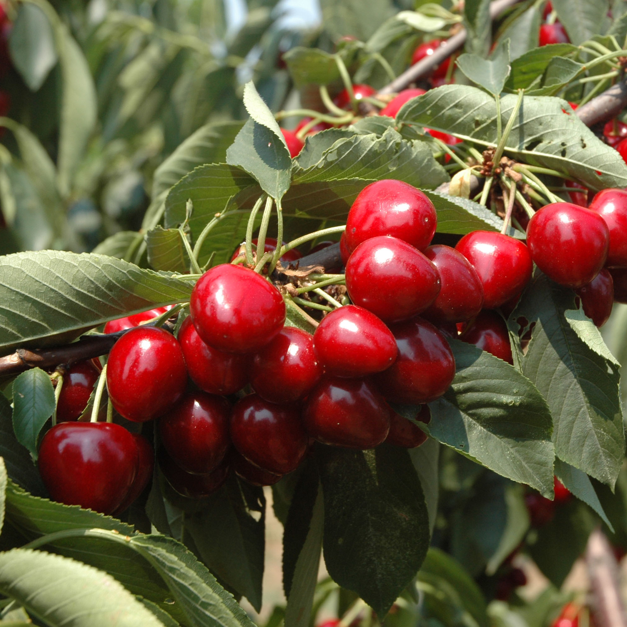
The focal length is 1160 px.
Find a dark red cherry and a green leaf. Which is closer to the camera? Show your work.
Dark red cherry: pixel (88, 464), depth ≈ 28.3 cm
Green leaf: pixel (527, 135), depth ≈ 35.2 cm
Compare the depths: 28.3 < 35.2
Closer: dark red cherry
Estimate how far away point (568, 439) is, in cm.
31.7
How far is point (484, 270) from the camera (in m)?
0.31
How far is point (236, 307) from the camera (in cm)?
27.7
